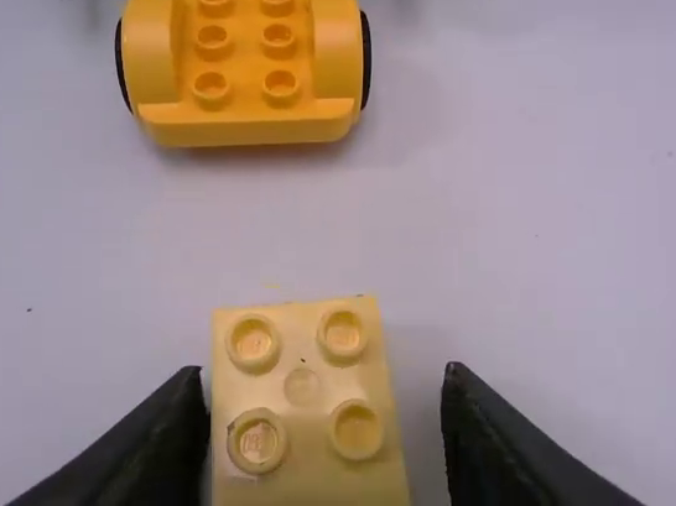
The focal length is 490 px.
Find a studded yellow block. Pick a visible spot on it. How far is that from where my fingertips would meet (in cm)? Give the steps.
Where the fingertips would meet: at (324, 392), depth ≈ 9.5 cm
Studded yellow block: at (303, 412), depth ≈ 8.1 cm
Forward = object depth - fingertip depth = 8.1 - 9.5 = -1.4 cm
Right of the fingertips ≈ -0.4 cm
Down from the fingertips ≈ -0.2 cm
Distance = sqrt(forward^2 + right^2 + down^2) = sqrt((-1.4)^2 + (-0.4)^2 + (-0.2)^2) = 1.5 cm
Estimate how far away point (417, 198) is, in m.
0.13
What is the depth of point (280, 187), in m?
0.13
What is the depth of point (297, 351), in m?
0.09
